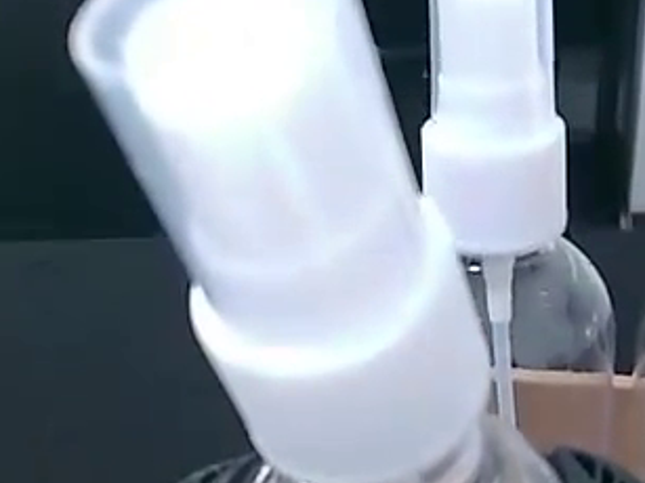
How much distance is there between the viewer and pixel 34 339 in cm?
33.8

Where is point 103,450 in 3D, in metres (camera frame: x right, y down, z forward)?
(-0.063, 0.061, 0.286)

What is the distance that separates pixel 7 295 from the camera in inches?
14.30

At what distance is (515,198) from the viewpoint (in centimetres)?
15.1

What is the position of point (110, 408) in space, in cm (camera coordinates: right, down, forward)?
(-6.5, 5.2, 30.3)

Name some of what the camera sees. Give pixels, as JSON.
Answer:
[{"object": "spray-topped bottle", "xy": [351, 351]}]

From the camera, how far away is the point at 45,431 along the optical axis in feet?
0.975

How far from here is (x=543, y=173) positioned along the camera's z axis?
0.151 metres

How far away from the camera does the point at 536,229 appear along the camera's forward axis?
155 millimetres

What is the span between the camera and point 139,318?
34.1 centimetres

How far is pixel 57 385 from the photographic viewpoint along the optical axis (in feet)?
1.035
